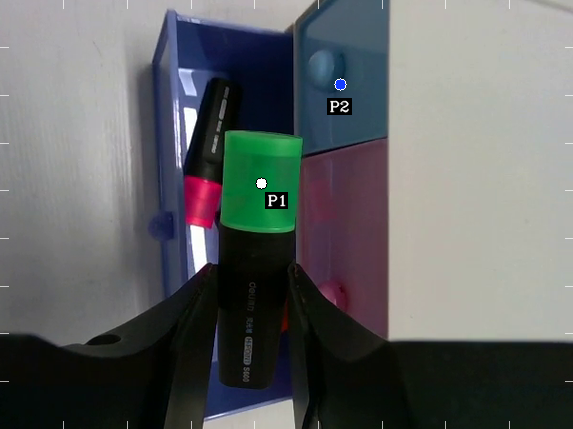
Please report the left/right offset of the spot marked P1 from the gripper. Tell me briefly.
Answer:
Just about 4 millimeters to the right.
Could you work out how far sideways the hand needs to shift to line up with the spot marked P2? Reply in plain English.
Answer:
Roughly 40 millimeters to the right for the spot marked P2.
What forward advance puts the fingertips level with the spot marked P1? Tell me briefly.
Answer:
10 millimeters ahead.
